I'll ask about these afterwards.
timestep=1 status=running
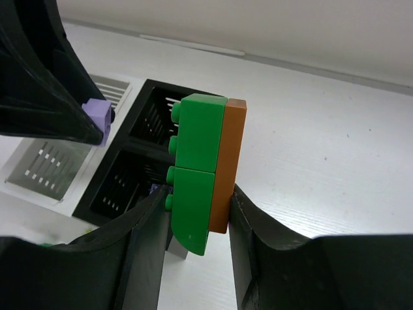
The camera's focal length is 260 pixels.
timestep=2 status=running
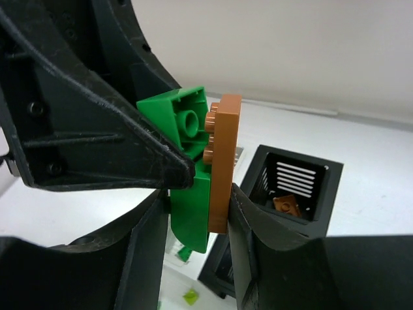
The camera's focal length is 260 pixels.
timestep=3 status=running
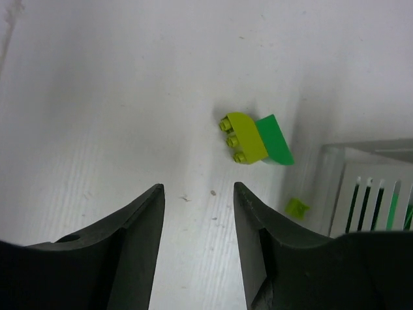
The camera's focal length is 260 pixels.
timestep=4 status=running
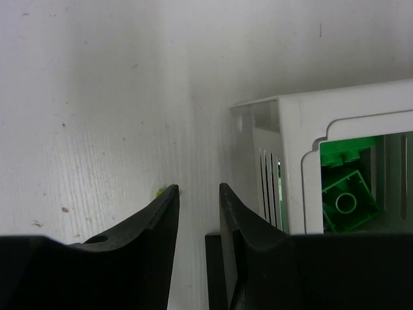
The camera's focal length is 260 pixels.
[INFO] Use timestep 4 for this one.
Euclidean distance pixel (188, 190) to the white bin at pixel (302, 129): 0.146 m
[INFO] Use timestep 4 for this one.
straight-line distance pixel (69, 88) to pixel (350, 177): 0.226 m
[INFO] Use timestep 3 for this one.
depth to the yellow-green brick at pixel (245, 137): 0.219 m
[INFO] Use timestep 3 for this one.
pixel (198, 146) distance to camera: 0.245 m
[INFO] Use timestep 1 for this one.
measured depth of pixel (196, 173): 0.122 m
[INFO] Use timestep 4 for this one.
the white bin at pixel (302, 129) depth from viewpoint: 0.081 m
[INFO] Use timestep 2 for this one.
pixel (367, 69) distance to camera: 0.438 m
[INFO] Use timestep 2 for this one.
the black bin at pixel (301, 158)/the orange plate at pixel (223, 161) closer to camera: The orange plate
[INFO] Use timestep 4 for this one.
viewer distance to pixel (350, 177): 0.193 m
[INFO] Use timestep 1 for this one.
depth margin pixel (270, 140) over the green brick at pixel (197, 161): 0.309 m
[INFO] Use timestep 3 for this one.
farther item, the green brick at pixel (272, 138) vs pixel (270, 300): The green brick at pixel (272, 138)
